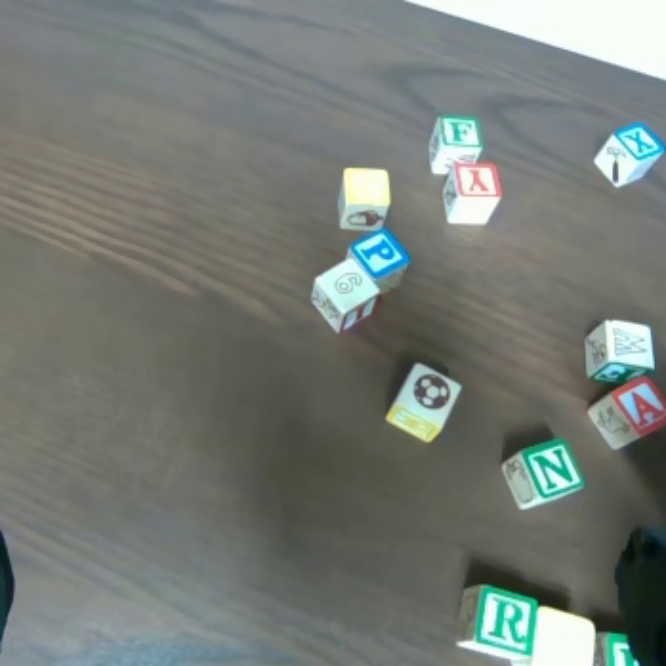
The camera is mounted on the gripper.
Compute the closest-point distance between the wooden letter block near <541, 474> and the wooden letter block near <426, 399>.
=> 4 cm
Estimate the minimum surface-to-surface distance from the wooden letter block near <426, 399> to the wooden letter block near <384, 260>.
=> 6 cm
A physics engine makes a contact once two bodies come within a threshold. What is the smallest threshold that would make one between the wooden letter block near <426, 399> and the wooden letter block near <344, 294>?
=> 5 cm
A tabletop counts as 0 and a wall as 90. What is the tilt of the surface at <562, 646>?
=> 1 deg
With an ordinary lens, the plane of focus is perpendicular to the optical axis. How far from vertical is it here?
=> 62 deg
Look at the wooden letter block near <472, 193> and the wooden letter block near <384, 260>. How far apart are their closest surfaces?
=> 6 cm
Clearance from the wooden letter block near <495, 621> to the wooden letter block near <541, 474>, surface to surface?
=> 5 cm
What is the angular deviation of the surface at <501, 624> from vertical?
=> 87 deg
